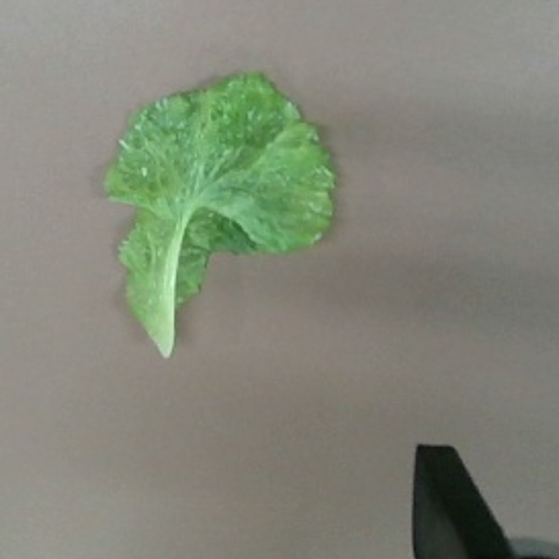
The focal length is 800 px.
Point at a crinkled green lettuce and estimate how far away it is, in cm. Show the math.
Pixel: (222, 170)
Opposite edges: (122, 257), (301, 118)
Size in pixels = √((301 - 122)² + (257 - 118)²) = 227 px
Physical size ≈ 13.8 cm
Distance = focal length · physical size / size in pixels = 800 · 13.8 / 227 = 48.6 cm
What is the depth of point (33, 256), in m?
0.490
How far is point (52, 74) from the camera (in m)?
0.466
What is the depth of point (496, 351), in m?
0.507
